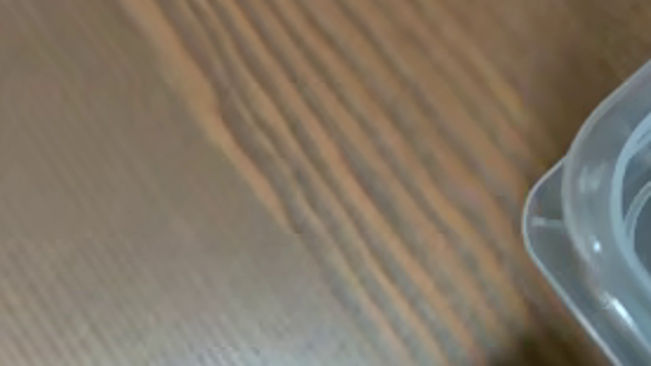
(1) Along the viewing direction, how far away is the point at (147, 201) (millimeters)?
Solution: 251
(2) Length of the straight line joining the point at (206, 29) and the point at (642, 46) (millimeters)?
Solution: 137
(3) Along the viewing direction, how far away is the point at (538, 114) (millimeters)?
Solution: 229
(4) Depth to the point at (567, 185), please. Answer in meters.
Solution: 0.219
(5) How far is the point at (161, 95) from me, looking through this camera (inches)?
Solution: 10.0
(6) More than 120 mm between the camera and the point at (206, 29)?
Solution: Yes
